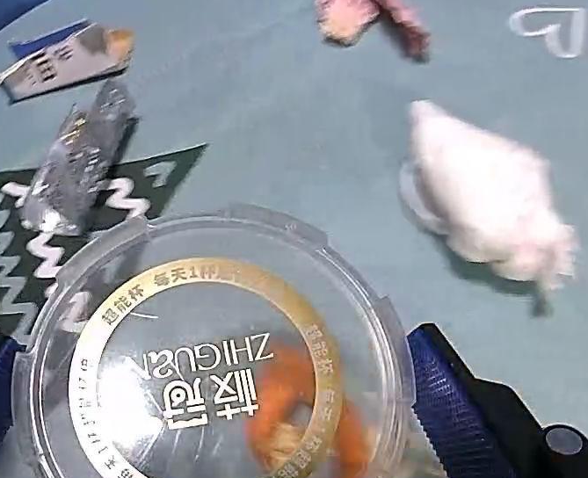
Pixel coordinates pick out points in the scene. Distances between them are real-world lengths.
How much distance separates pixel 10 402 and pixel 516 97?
0.794 feet

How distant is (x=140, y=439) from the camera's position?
0.102m

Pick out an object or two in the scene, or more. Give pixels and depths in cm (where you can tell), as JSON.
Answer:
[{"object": "gold ring", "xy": [214, 391]}, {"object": "dark zigzag mat", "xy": [3, 242], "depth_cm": 25.0}, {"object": "silver blister pack", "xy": [87, 158], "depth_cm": 23.3}, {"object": "pink wrapper", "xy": [368, 9], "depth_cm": 26.9}, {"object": "torn blue-and-white packet", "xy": [65, 57], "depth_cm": 27.8}, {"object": "orange peel", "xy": [302, 426], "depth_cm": 10.6}]

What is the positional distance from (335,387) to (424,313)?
103 mm

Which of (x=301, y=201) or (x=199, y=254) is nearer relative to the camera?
(x=199, y=254)

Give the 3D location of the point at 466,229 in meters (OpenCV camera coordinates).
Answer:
(0.061, -0.002, 0.185)

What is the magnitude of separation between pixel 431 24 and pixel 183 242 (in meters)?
0.217

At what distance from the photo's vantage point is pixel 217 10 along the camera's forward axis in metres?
0.303

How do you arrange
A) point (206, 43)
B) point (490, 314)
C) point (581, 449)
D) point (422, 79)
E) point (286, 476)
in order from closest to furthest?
point (581, 449) → point (286, 476) → point (490, 314) → point (422, 79) → point (206, 43)

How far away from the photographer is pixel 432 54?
262mm

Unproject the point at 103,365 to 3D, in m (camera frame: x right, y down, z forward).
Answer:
(-0.039, 0.027, 0.106)

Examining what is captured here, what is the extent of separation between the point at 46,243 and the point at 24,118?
3.82 inches

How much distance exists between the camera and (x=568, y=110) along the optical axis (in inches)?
9.20

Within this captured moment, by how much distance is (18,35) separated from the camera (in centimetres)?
34.0

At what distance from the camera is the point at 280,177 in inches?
9.50

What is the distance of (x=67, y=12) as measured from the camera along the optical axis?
1.119 feet

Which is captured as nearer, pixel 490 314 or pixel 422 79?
pixel 490 314

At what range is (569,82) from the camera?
0.790ft
